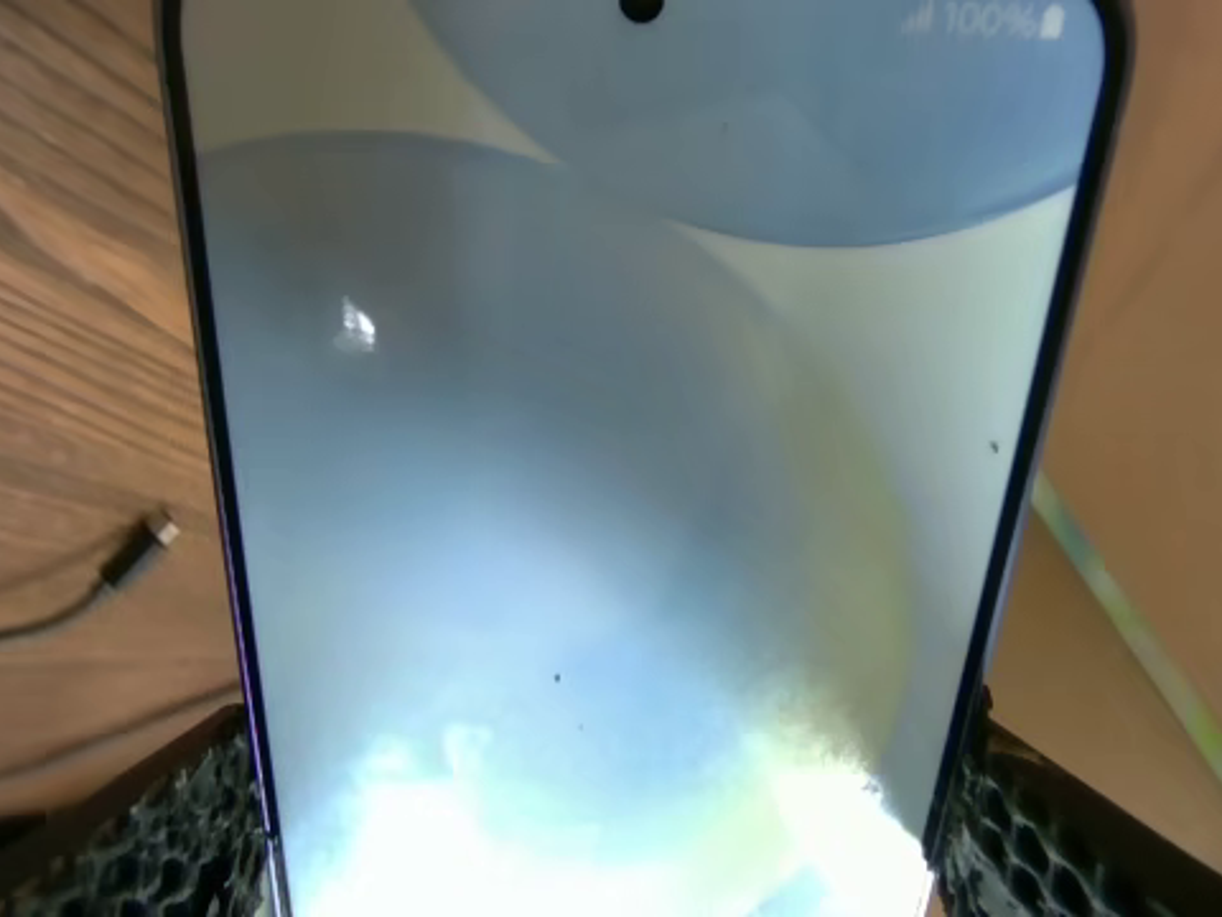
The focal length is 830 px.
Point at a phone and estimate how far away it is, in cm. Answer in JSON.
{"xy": [635, 253], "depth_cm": 6.8}
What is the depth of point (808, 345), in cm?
7.0
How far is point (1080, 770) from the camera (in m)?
0.84
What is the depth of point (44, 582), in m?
0.27
